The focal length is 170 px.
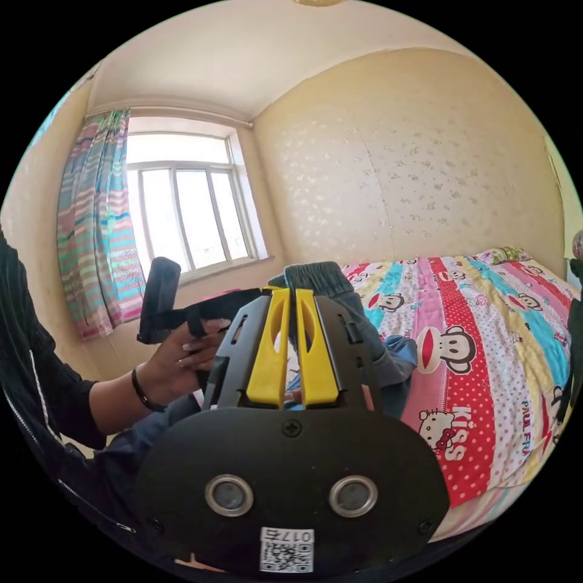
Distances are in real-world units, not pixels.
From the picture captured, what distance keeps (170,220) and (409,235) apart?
206.4 cm

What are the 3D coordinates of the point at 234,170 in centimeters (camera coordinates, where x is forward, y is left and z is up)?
(166.0, 69.8, 153.5)

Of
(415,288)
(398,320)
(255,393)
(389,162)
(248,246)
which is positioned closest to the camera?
(255,393)

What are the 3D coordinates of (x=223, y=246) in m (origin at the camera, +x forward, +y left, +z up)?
(1.643, 0.706, 0.539)

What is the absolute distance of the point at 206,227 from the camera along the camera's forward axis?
150.2 centimetres

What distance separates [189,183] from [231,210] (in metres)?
0.562

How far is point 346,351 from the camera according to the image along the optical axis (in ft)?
0.244

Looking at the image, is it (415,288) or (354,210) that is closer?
(415,288)

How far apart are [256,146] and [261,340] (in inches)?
101.91

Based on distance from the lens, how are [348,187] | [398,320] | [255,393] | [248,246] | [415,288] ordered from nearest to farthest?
[255,393] → [398,320] → [415,288] → [348,187] → [248,246]

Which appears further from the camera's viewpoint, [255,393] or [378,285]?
[378,285]

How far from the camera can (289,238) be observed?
6.272ft

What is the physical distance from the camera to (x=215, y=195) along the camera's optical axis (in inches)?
61.68

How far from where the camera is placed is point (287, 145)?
1456 mm

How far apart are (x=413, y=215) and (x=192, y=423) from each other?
1.580m

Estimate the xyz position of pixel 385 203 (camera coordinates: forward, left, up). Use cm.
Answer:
(115.7, -77.6, 78.4)

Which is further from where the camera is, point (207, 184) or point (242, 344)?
point (207, 184)

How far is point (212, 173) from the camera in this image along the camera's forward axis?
1503 millimetres

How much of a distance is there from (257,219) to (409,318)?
1.757 m

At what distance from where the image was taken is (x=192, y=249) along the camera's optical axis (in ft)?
4.630

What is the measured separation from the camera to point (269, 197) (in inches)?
73.35

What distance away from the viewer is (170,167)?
3.681 ft

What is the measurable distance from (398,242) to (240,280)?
1.463 meters
